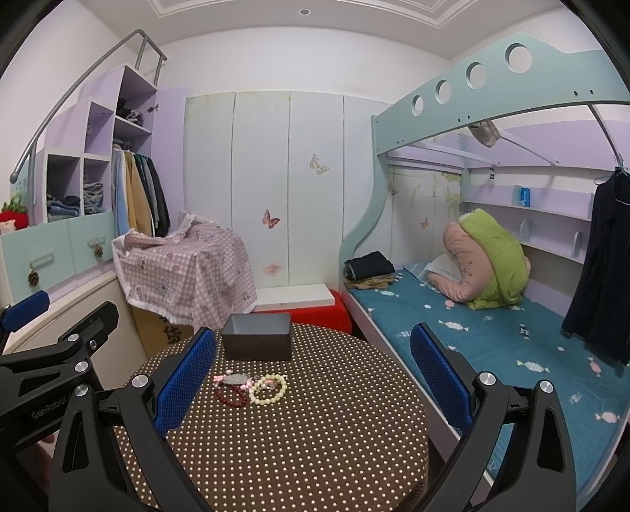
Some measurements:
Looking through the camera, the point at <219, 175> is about 155.9 cm away.
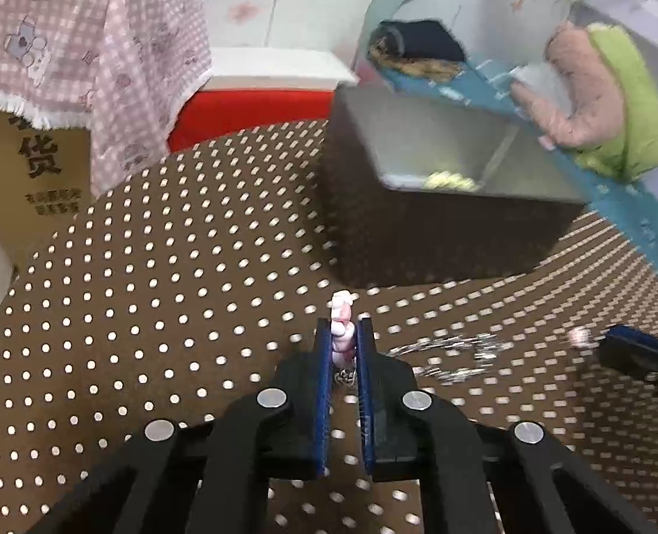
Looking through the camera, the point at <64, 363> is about 12.7 cm away.
